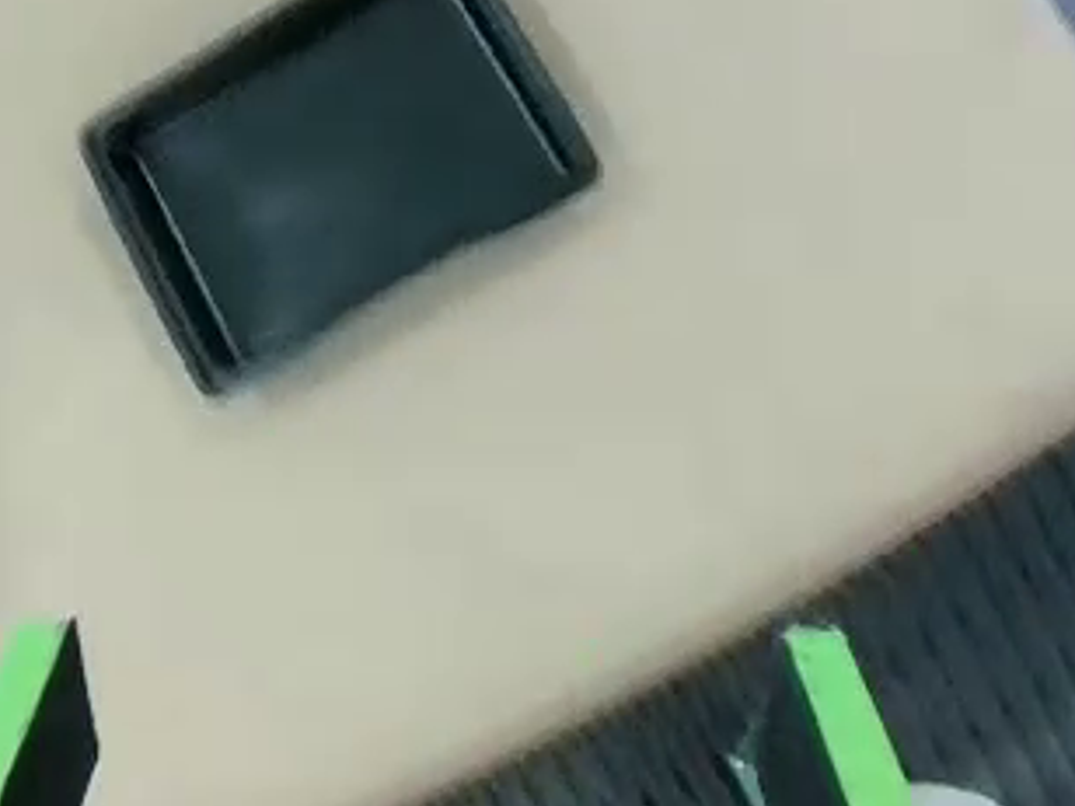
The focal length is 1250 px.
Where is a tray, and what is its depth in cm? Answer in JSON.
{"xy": [382, 127], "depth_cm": 53.7}
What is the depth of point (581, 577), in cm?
50.2
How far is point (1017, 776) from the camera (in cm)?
43.5
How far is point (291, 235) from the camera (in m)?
0.542
